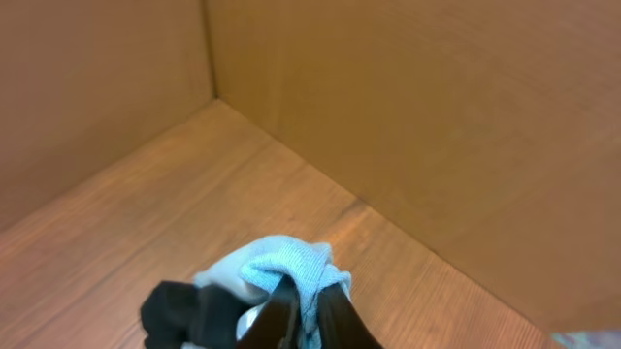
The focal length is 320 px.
Find the real distance, not the image one, between the surface at <58, 182> and the surface at <116, 298>.
[A] 0.815 meters [B] 1.578 meters [C] 0.217 meters [D] 0.420 meters
Answer:
[C] 0.217 meters
Let me check the distance from the surface at <386, 245> to the surface at <351, 45>.
[A] 0.634 meters [B] 0.336 meters
Answer:
[B] 0.336 meters
Measured from the camera, is the surface at <343, 323> farther than the surface at <46, 189>?
[A] No [B] Yes
Answer:
[A] No
Distance between the surface at <343, 323> and the surface at <46, 189> please
[A] 0.425 meters [B] 0.604 meters
Answer:
[B] 0.604 meters
